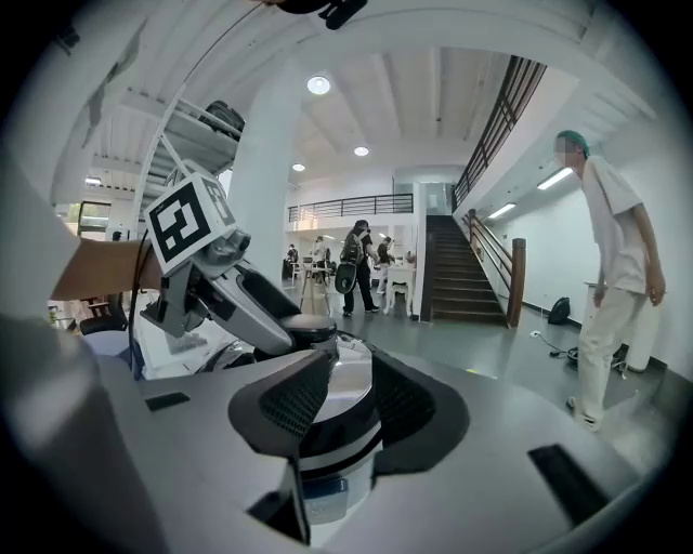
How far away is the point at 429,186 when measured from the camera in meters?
6.12

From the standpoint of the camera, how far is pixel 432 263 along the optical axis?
2202 millimetres

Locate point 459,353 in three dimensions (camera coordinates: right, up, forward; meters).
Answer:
(1.117, -0.824, 1.357)

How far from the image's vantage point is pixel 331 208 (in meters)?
7.06

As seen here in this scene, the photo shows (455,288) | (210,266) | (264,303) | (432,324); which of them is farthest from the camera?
(455,288)

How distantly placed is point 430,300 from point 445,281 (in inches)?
34.89

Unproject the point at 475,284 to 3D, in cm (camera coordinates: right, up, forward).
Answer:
(233.8, -23.2, 255.5)

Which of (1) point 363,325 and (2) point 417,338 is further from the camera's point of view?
(1) point 363,325

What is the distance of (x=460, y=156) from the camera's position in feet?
16.20

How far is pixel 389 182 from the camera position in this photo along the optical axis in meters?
6.23

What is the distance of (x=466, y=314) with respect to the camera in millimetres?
2133

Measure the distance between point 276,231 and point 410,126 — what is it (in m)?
7.39

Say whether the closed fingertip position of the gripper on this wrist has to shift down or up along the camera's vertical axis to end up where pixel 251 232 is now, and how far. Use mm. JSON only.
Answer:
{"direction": "up", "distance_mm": 245}

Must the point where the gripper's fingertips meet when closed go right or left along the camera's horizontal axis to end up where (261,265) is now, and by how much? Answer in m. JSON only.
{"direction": "left", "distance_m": 0.439}

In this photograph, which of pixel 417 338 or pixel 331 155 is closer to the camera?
pixel 417 338

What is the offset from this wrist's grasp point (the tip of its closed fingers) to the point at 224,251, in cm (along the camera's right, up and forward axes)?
(-10.9, 7.2, 2.5)

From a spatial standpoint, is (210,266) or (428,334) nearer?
(210,266)

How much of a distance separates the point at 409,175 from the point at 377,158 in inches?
63.05

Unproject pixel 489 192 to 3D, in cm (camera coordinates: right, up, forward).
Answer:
(289.1, 162.3, 252.4)

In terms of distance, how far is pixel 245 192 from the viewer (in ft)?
2.29

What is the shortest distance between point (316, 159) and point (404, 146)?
4175 mm

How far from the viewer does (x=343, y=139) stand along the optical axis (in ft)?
19.43

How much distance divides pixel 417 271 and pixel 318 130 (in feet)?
22.37

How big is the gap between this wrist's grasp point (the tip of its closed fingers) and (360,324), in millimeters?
2271

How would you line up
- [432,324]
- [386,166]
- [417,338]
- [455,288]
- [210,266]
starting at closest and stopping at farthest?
[210,266] < [417,338] < [432,324] < [455,288] < [386,166]

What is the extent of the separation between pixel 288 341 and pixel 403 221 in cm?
655.7

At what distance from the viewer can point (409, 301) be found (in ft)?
8.30
